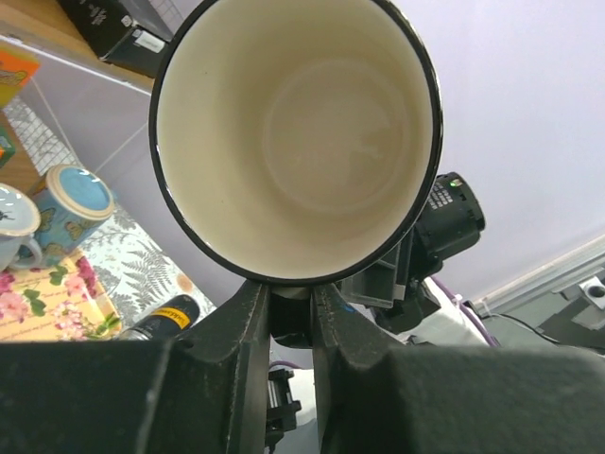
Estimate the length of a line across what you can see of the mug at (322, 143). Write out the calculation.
Actual size ≈ 8.8 cm
Endpoints: (150, 143), (440, 143)
Size in the image = 440 − 150 = 290 px
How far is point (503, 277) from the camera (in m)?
0.77
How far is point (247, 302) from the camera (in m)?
0.10
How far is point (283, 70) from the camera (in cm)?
13.7
